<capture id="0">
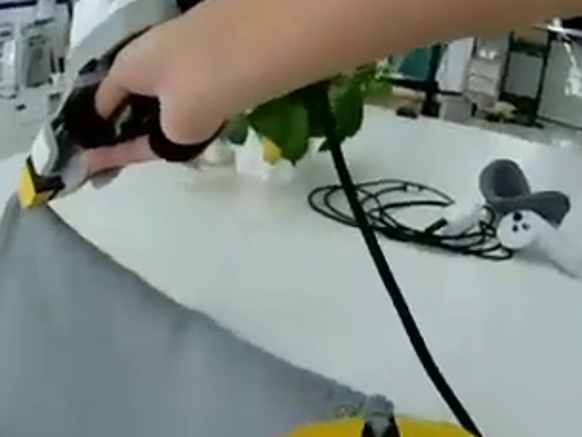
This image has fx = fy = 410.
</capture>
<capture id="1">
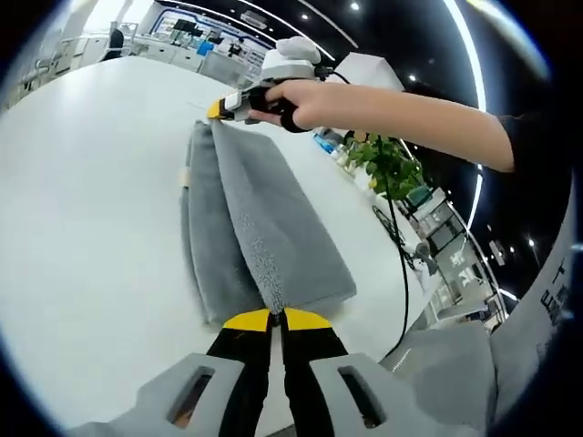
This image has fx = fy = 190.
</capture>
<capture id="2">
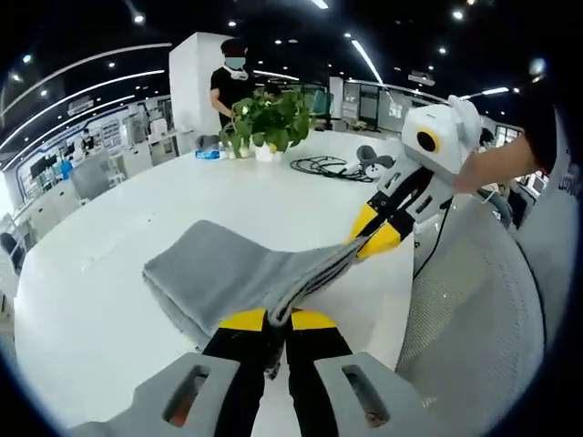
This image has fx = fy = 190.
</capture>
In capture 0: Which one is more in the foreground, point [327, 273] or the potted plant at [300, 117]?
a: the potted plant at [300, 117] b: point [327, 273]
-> b
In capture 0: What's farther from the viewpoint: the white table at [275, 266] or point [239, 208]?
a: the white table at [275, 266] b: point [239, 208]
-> b
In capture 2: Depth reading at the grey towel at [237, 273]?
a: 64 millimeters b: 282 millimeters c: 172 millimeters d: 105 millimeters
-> b
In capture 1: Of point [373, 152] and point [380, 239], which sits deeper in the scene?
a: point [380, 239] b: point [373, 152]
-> b
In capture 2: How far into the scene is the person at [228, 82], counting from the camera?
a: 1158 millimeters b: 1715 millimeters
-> a
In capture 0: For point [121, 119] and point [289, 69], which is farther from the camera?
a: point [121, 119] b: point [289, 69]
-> a
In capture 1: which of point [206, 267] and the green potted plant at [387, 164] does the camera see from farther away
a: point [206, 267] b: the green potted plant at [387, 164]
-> b
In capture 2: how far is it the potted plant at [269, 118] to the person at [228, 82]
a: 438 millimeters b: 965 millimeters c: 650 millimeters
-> b
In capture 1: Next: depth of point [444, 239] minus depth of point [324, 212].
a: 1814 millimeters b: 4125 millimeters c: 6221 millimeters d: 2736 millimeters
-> b
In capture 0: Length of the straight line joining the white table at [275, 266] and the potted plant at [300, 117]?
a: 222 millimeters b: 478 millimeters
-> a
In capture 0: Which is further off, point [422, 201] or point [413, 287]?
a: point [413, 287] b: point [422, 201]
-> b
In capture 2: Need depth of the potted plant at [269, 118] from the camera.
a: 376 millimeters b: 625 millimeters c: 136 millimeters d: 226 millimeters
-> b
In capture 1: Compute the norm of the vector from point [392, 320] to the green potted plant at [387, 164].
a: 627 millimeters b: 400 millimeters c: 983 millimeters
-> a
